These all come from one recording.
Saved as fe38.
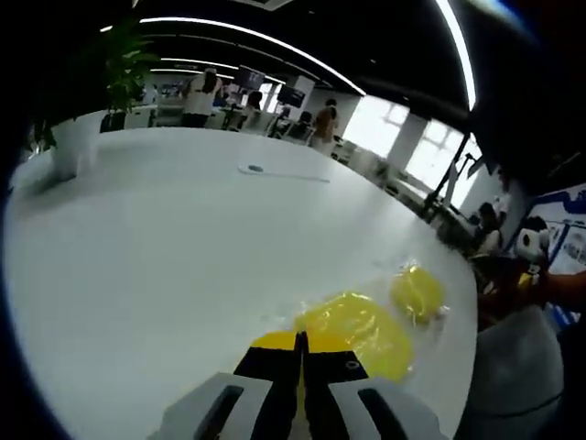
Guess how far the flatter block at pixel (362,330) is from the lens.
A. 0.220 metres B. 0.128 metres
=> B
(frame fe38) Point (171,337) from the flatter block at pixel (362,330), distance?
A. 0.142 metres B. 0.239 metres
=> A
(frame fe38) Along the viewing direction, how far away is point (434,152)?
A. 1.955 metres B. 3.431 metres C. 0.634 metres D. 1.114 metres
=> B
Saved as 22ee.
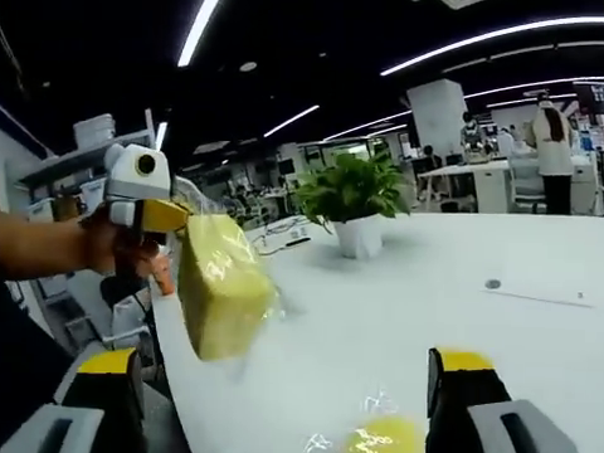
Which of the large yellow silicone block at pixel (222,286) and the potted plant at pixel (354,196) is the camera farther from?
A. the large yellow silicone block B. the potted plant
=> B
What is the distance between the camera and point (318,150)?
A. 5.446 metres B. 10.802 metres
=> A
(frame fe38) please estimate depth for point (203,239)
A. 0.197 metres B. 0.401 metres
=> A
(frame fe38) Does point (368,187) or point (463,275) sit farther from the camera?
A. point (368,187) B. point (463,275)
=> A
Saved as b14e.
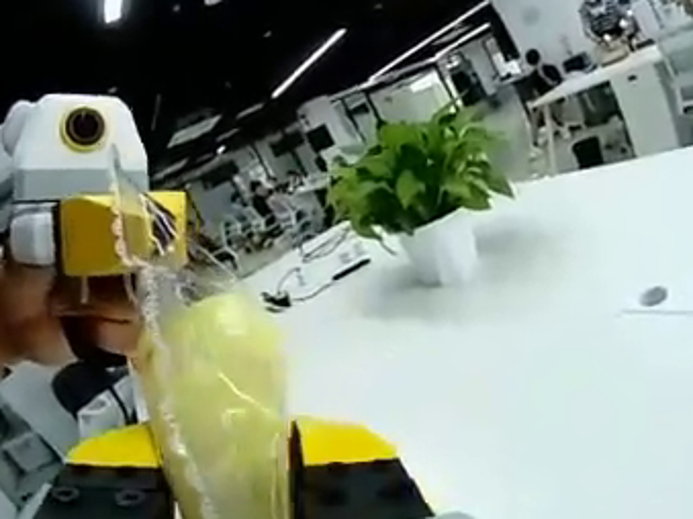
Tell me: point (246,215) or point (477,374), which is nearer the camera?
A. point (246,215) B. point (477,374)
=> B
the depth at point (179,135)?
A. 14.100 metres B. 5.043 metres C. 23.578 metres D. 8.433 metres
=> B
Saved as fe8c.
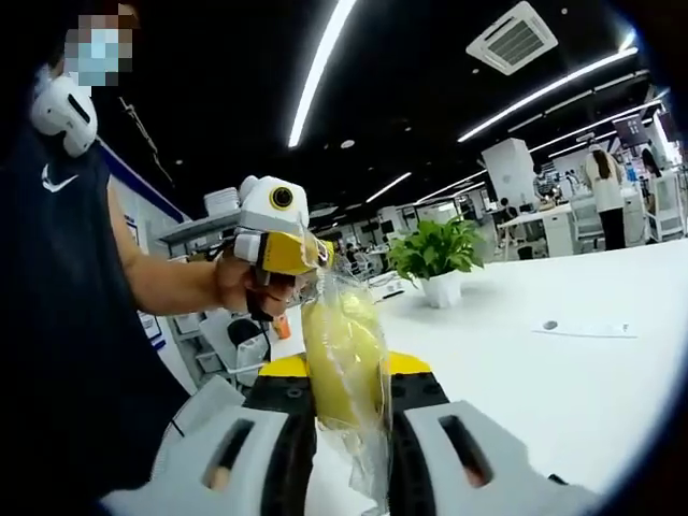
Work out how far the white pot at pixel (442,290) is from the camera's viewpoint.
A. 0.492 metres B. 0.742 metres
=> B
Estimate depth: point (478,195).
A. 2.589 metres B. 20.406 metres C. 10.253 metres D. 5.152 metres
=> D
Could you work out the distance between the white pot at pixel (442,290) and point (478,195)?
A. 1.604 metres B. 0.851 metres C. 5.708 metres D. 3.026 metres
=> C
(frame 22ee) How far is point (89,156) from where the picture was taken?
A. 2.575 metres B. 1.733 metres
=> B
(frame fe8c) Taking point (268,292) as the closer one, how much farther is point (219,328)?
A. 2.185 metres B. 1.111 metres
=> B
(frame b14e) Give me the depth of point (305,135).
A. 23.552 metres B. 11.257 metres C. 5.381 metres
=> C
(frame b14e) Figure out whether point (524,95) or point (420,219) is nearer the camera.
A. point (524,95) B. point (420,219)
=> B
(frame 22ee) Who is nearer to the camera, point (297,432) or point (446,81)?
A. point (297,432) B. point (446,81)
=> A
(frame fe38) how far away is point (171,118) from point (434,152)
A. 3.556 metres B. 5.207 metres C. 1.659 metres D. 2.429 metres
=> B
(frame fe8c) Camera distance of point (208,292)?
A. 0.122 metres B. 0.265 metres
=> B
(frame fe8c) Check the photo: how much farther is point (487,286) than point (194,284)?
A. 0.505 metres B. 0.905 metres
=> A
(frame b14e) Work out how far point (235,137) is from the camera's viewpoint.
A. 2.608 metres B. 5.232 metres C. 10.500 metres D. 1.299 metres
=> B
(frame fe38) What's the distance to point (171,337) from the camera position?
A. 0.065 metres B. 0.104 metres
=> B
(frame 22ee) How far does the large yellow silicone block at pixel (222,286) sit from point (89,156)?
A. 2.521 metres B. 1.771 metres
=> A
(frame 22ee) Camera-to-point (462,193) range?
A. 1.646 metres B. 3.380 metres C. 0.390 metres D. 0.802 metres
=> B
